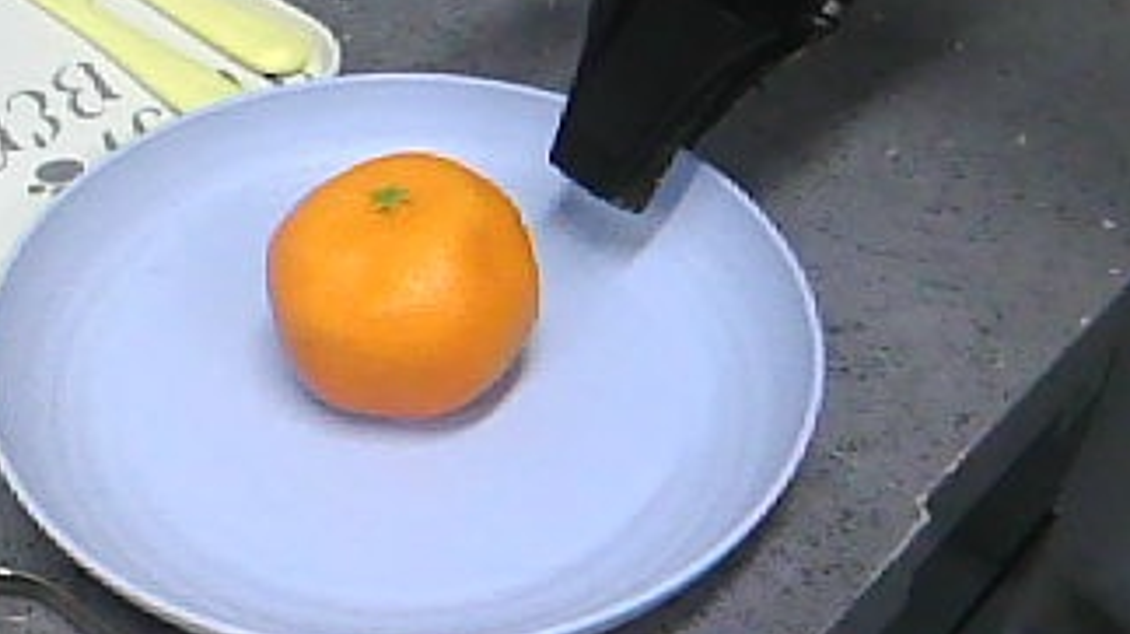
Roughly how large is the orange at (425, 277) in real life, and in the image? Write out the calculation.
Real size ≈ 7.1 cm
Opposite edges: (285, 348), (526, 227)
Apparent size = sqrt((526 - 285)^2 + (348 - 227)^2) = 270 px
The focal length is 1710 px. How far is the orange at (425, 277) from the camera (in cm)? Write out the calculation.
Distance from the camera = focal length * real size / apparent size = 1710 * 7.1 / 270 = 45.0 cm
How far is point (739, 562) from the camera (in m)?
0.443
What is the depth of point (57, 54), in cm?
59.5
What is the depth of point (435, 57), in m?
0.604
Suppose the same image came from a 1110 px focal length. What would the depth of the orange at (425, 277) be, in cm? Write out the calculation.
Distance from the camera = focal length * real size / apparent size = 1110 * 7.1 / 270 = 29.2 cm
